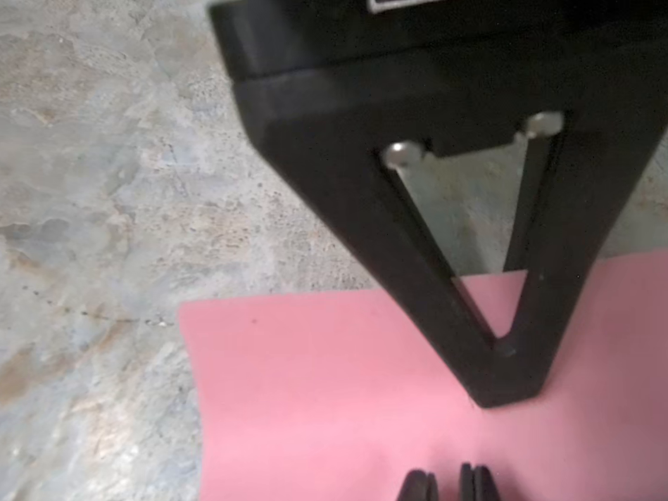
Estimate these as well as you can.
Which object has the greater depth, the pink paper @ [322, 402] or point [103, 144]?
Point [103, 144].
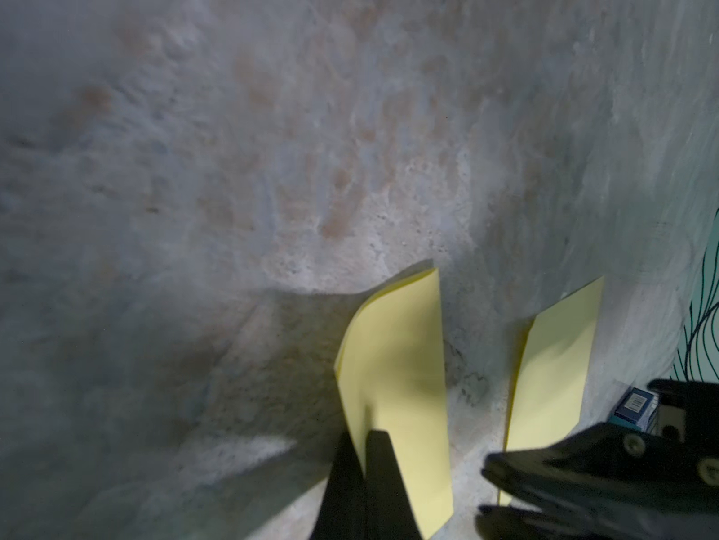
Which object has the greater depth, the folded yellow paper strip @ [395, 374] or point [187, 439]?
The folded yellow paper strip @ [395, 374].
